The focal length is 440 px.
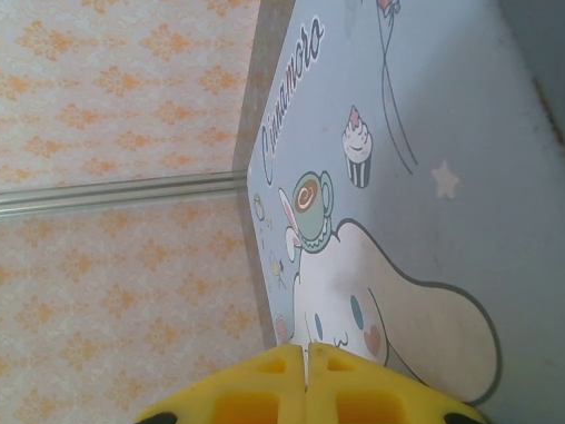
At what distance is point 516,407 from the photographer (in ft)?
0.218

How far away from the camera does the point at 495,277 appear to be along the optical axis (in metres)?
0.069

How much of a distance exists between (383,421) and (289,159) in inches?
4.15

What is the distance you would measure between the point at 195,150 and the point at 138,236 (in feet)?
0.616

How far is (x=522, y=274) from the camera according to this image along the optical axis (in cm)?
6.4

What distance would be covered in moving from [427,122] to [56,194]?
2.621ft

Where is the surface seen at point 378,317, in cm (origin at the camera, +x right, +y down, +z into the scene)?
(2.4, 2.6, 10.6)

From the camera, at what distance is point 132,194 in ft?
2.603

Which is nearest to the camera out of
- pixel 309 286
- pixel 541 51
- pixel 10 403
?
pixel 541 51

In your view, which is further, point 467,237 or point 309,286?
point 309,286

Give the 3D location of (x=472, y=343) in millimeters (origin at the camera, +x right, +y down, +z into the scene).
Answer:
(33, 23, 75)

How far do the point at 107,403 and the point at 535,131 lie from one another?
758mm

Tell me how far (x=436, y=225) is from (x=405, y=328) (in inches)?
1.05

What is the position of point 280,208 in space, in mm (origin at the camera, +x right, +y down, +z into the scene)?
(0, -1, 177)

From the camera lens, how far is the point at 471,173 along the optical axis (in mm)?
72

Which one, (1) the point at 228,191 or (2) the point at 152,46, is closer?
(2) the point at 152,46

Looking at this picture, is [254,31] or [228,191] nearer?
[254,31]

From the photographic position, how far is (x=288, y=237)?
0.171 meters

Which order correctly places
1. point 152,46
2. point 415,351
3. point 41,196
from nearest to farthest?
1. point 415,351
2. point 152,46
3. point 41,196

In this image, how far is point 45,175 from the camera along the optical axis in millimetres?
723

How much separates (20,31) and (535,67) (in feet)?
1.735

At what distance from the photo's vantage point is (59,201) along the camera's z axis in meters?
0.766

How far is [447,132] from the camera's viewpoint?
0.077 m
